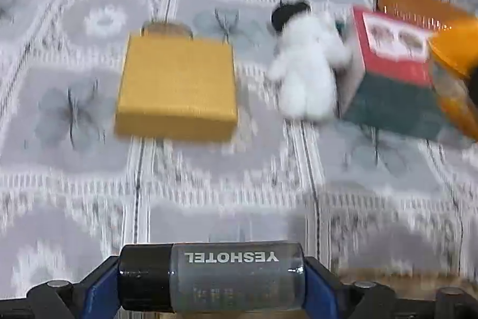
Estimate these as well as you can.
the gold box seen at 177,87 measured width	0.085 m.
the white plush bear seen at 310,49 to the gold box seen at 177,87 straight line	0.126 m.
